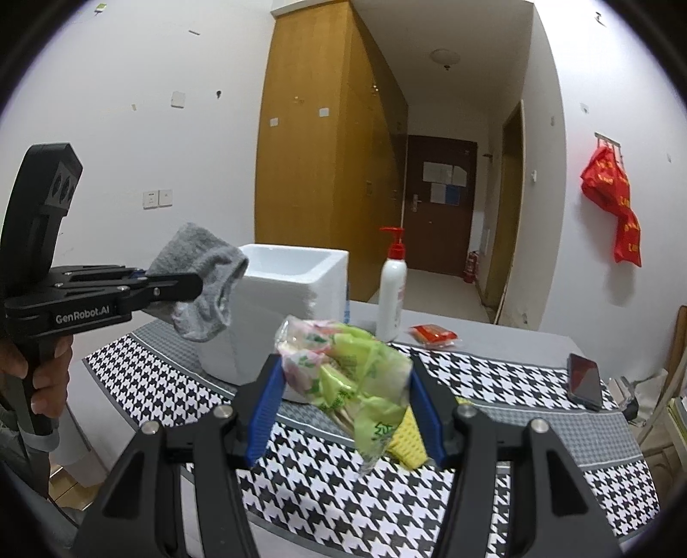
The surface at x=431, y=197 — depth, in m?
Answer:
3.468
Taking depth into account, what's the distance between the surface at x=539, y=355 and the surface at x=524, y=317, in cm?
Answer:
121.8
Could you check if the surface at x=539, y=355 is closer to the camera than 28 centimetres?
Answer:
no
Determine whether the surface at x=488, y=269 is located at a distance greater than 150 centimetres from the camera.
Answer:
yes
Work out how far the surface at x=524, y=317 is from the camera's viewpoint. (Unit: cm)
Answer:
136.4
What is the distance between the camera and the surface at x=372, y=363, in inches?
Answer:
4.0
